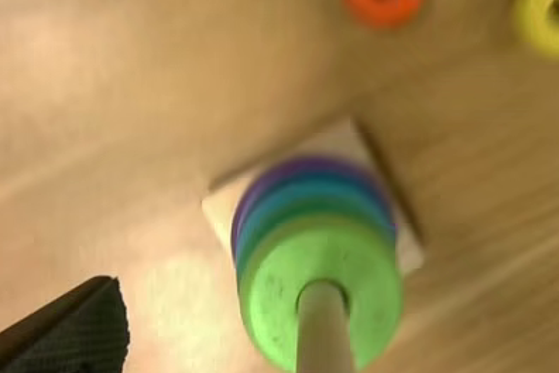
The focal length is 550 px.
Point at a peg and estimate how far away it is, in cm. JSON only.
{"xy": [325, 366], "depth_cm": 12.3}
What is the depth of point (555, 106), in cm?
30.3
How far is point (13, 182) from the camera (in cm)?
27.9
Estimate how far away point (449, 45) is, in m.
0.30
